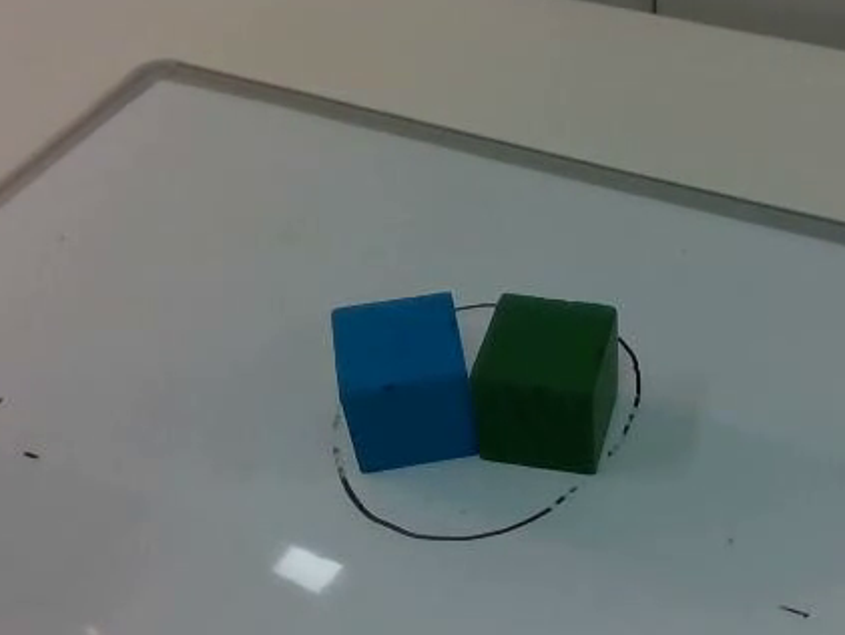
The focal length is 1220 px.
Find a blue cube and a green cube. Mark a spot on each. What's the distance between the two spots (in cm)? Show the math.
Blue cube: at (400, 356), depth ≈ 47.4 cm
Green cube: at (542, 382), depth ≈ 46.3 cm
Offset across the image ≈ 5.7 cm
Depth offset = 47.4 − 46.3 = 1.1 cm
Distance = √(offset across the image² + depth offset²) = √(5.7² + 1.1²) = 5.8 cm
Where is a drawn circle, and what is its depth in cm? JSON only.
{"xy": [466, 477], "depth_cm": 49.9}
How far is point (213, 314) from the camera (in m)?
0.572
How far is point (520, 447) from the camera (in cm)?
49.1
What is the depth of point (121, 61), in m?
0.727
